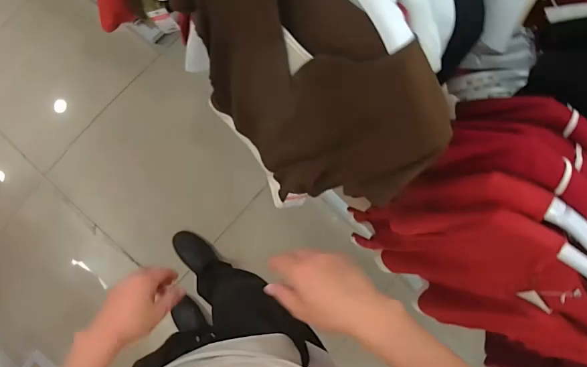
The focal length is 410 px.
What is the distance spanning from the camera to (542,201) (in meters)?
0.438

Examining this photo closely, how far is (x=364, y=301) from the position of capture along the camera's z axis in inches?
15.76

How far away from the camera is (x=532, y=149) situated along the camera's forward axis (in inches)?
16.87

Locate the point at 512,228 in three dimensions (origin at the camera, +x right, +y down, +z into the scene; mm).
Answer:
(287, 48, 480)

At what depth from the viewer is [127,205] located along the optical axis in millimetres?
1372

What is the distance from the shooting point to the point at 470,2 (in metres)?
0.469

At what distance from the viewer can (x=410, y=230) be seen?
649mm

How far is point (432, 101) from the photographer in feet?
1.214

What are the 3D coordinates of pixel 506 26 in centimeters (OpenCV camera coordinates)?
(29.6, -22.1, 48.3)

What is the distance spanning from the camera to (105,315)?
0.429 m

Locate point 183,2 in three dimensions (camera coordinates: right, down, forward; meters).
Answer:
(-0.155, -0.278, 0.567)

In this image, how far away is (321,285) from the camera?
41.6 cm
